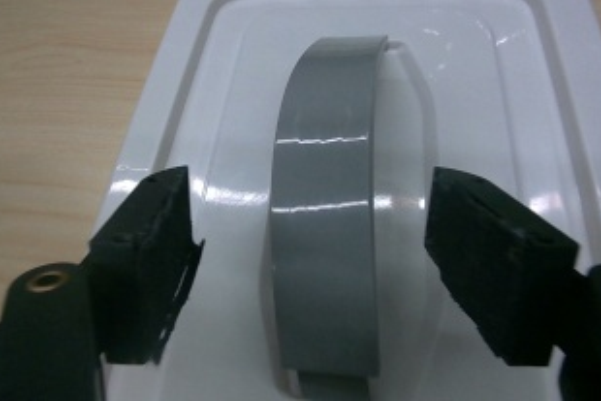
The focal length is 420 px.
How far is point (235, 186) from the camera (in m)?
0.156
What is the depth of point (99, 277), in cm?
6.7
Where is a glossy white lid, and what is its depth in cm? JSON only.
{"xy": [561, 130], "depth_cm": 14.8}
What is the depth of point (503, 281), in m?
0.072
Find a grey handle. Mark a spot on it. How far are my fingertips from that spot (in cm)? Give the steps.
Where the fingertips would meet: pixel (305, 200), depth: about 11.2 cm
Grey handle: pixel (326, 217), depth: about 9.7 cm
Forward = object depth - fingertip depth = 9.7 - 11.2 = -1.5 cm
Right of the fingertips: about 0.4 cm
Down from the fingertips: about 0.3 cm
Total distance = sqrt(forward^2 + right^2 + down^2) = sqrt((-1.5)^2 + 0.4^2 + 0.3^2) = 1.6 cm
